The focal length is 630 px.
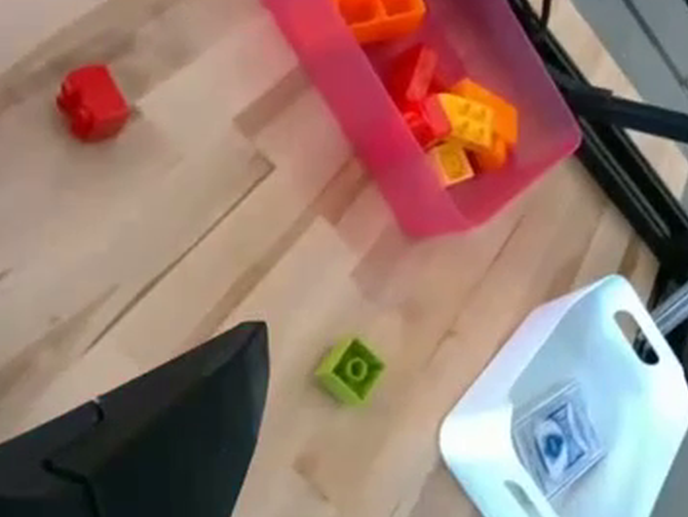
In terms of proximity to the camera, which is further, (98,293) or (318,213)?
(318,213)

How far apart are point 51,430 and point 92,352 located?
0.980 feet

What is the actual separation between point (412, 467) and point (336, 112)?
0.259 meters

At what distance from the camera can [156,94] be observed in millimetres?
408

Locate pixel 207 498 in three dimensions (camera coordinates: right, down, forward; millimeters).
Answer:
(-18, 32, 88)

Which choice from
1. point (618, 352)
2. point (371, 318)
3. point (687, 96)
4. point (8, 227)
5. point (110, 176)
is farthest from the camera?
point (687, 96)

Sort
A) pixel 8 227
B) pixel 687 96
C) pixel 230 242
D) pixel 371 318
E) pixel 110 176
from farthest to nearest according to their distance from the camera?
pixel 687 96 → pixel 371 318 → pixel 230 242 → pixel 110 176 → pixel 8 227

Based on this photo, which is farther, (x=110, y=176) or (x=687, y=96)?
(x=687, y=96)

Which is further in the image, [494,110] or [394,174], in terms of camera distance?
[494,110]

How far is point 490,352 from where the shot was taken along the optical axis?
49.7 cm

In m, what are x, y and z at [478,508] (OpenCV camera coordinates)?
(0.097, 0.179, 0.451)

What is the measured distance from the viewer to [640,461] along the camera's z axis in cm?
47.4

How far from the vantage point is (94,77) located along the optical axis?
358 millimetres

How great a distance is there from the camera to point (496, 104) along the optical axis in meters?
0.527

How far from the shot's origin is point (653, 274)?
650mm

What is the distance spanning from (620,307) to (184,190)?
0.347m

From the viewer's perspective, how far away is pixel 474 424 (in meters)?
0.418

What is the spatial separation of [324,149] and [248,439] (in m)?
0.377

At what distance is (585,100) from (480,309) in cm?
24.2

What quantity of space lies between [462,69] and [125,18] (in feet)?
0.963

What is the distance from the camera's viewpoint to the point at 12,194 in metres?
0.352

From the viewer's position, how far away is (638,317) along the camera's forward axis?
1.612 ft

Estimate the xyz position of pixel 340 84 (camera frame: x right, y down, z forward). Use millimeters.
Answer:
(-2, -124, 451)
